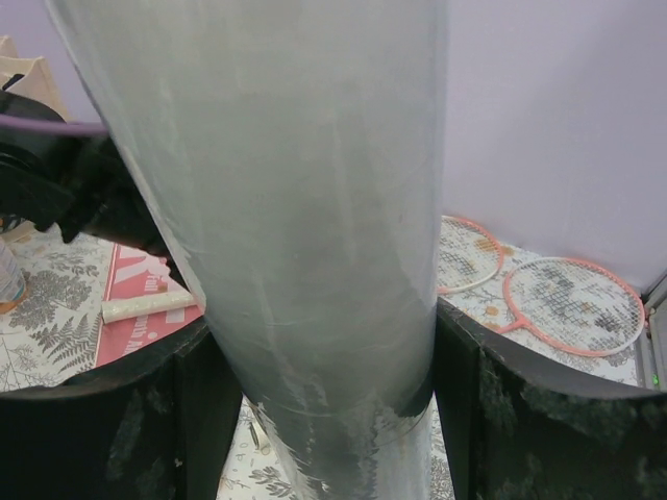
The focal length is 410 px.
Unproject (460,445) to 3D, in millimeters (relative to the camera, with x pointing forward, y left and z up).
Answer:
(103, -31, -49)

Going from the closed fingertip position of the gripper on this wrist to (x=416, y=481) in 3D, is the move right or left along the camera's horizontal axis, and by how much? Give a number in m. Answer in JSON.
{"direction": "right", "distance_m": 0.030}

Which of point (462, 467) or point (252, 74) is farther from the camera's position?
point (462, 467)

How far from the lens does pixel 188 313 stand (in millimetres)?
577

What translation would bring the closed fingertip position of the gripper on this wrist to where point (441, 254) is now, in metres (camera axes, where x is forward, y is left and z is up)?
(0.580, -0.187, 0.019)

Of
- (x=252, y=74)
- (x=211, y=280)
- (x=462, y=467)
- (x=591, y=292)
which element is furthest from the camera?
(x=591, y=292)

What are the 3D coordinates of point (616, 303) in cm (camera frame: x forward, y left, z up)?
(67.6, -46.7, -8.2)

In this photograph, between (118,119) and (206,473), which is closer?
(118,119)

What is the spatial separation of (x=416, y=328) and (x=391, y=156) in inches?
1.85

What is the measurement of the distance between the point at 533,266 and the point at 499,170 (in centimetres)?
18.2

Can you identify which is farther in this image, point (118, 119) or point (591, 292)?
point (591, 292)

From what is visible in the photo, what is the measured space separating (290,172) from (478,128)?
70.4 cm

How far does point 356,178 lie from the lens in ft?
0.211

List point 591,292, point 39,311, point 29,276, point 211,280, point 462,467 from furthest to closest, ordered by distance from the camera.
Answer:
point 591,292
point 29,276
point 39,311
point 462,467
point 211,280

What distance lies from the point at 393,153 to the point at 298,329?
0.039 m

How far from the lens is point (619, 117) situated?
0.592 metres

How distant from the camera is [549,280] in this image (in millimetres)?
704

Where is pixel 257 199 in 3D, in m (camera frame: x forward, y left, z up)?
(0.063, 0.012, 0.009)

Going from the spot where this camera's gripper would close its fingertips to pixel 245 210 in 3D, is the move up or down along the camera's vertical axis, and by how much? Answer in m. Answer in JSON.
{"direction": "up", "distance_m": 0.026}

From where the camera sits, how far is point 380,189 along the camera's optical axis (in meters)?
0.067

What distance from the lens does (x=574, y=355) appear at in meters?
0.591

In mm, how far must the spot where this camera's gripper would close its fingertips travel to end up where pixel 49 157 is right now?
238

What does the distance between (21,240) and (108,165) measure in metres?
0.532

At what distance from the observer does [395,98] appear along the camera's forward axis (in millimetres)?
60

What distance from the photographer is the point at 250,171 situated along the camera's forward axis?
0.060m

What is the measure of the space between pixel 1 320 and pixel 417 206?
68.3 cm

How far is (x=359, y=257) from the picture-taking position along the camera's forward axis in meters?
0.073
